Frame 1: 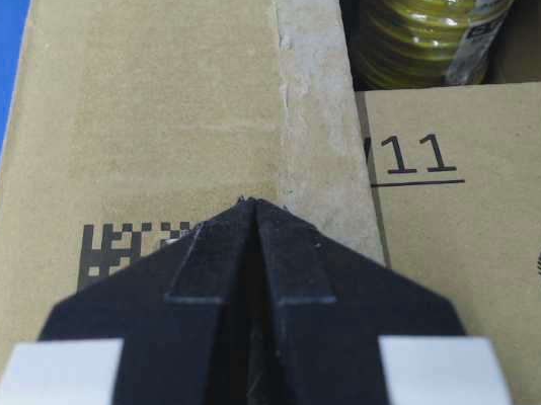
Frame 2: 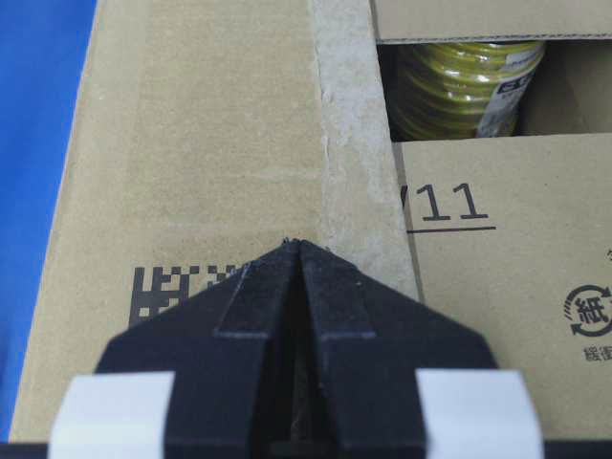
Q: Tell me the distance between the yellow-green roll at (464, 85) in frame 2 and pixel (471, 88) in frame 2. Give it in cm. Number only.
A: 0.3
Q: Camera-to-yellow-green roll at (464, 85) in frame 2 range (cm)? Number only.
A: 22.8
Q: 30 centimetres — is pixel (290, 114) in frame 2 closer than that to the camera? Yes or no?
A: Yes.
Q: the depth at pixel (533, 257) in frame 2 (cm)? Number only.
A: 15.2
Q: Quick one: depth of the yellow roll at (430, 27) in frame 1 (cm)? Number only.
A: 22.5
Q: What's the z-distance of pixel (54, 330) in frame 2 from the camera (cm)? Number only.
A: 14.2
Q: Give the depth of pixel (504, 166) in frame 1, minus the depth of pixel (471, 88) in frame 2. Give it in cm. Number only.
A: -6.6
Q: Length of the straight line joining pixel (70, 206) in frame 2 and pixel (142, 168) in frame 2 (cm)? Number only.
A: 2.1
